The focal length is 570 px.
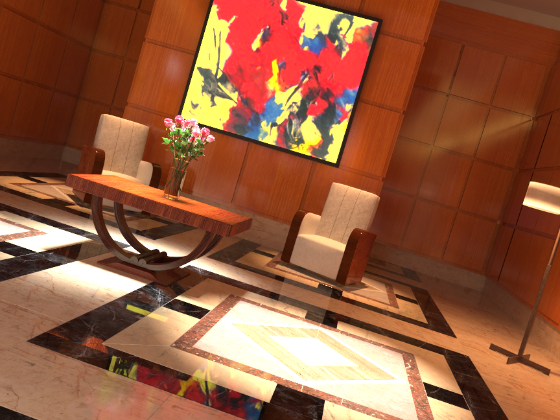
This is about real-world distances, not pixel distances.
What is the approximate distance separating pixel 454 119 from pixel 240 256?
4.51m

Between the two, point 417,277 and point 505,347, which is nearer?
point 505,347

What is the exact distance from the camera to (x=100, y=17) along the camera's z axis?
9212 mm

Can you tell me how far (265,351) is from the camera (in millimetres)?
3144

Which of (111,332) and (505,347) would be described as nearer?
(111,332)

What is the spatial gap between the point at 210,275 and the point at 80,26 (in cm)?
593

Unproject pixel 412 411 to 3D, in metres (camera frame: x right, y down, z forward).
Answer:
(0.67, 1.01, 2.90)

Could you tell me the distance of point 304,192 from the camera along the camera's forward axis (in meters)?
6.71

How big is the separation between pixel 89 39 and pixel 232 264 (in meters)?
5.69

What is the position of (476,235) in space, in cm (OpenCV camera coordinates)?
(293, 38, 856)

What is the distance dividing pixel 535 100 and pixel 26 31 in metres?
7.16

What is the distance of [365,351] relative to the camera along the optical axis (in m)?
3.71

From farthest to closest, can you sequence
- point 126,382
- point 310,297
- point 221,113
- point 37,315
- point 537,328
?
point 221,113 > point 537,328 > point 310,297 > point 37,315 > point 126,382

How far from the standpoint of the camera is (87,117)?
9.32 m

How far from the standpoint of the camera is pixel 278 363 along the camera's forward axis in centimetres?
301

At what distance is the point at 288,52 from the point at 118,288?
3.98 metres

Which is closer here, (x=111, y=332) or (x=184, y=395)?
(x=184, y=395)

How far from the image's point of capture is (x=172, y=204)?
3.83 metres

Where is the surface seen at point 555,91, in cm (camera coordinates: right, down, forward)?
(375, -162, 775)

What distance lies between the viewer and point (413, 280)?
7.67 metres

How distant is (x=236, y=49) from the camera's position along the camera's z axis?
666cm

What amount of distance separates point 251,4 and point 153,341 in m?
4.87

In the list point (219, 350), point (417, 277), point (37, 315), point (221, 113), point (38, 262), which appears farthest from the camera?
point (417, 277)
